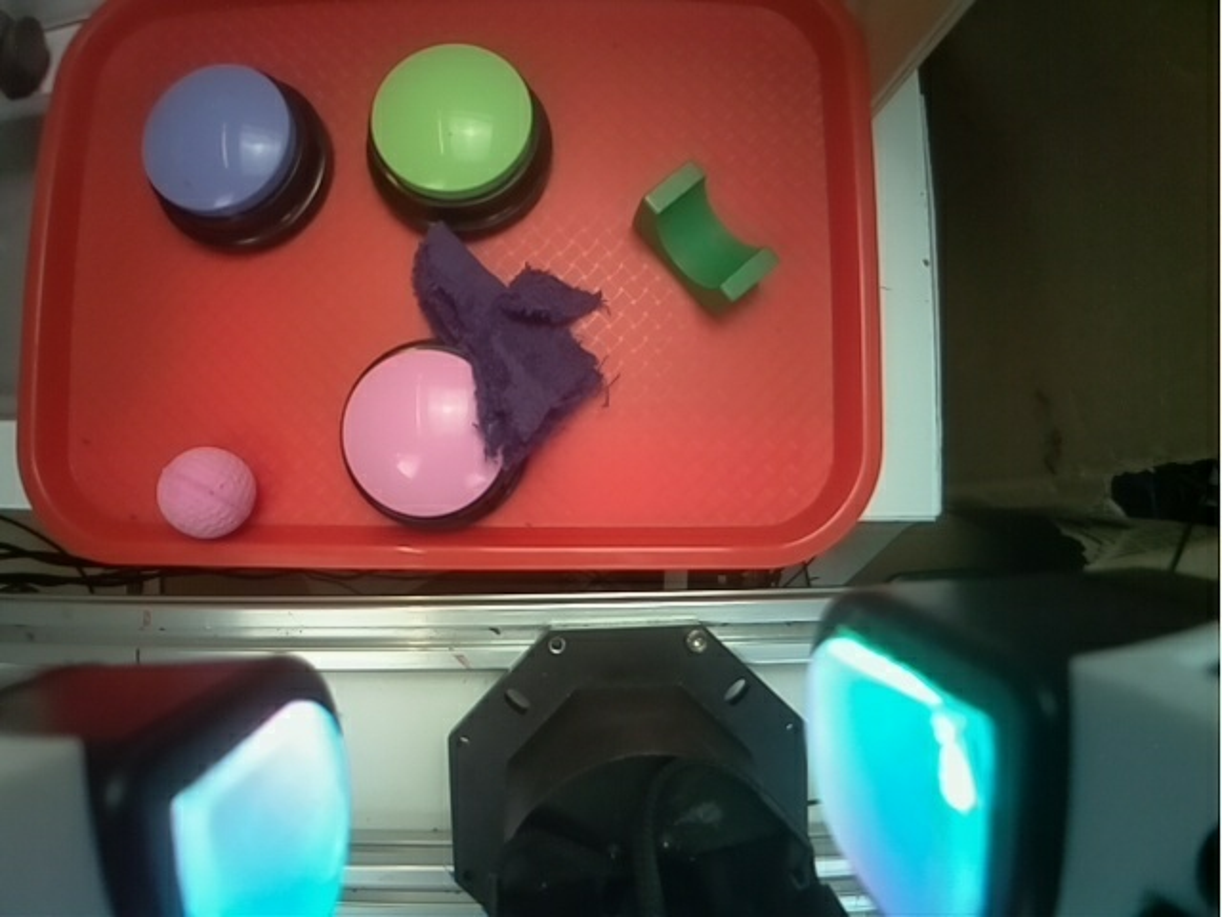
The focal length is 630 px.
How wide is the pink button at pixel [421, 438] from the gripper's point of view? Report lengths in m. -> About 0.059 m.
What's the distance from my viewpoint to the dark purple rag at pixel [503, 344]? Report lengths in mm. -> About 257 mm.
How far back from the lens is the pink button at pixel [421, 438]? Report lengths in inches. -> About 10.1 in.
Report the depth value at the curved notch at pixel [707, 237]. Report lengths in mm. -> About 288 mm.
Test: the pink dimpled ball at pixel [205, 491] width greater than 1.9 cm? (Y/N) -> Y.
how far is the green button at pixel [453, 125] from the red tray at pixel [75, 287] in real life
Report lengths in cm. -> About 20.3 cm.
